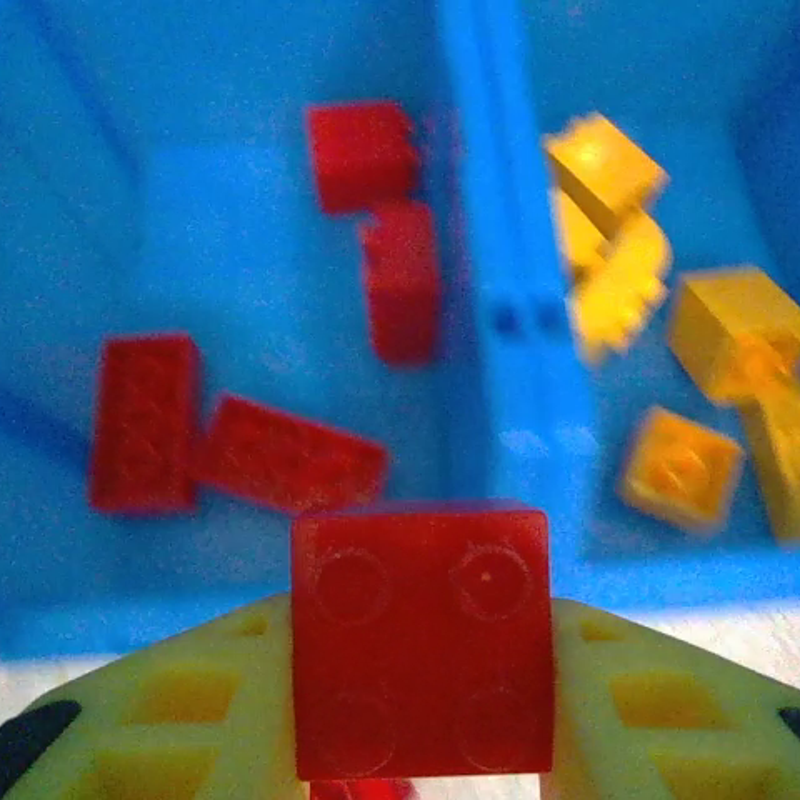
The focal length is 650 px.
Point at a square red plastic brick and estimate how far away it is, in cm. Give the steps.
Position in the image: (424, 674)
Edge pixels: (294, 646), (553, 642)
Span in the image = √((553 − 294)² + (646 − 642)²) = 259 px
Real span ≈ 3.0 cm
Distance = focal length × real span ÷ span in the image = 650 × 3.0 ÷ 259 = 7.5 cm
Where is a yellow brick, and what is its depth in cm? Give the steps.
Position in the image: (742, 340)
Edge pixels: (689, 273), (781, 383)
Span in the image = √((781 − 689)² + (383 − 273)²) = 143 px
Real span ≈ 5.3 cm
Distance = focal length × real span ÷ span in the image = 650 × 5.3 ÷ 143 = 24.1 cm
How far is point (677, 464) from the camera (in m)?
0.229
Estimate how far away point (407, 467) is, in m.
0.248
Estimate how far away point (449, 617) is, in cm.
7.5
